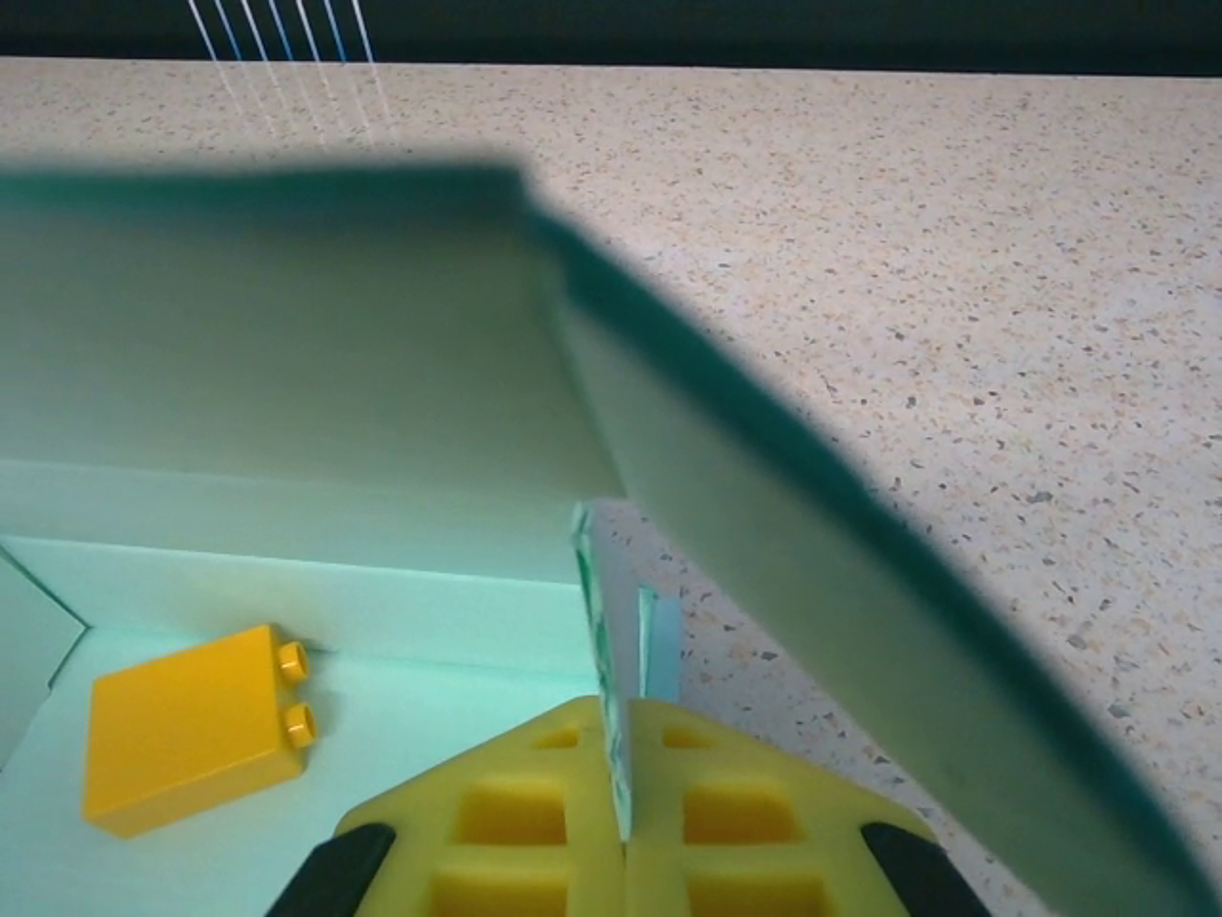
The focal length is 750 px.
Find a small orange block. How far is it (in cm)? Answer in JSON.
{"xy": [201, 726], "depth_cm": 15.7}
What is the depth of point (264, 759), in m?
0.15
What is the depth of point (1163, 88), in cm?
36.0
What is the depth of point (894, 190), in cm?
31.5
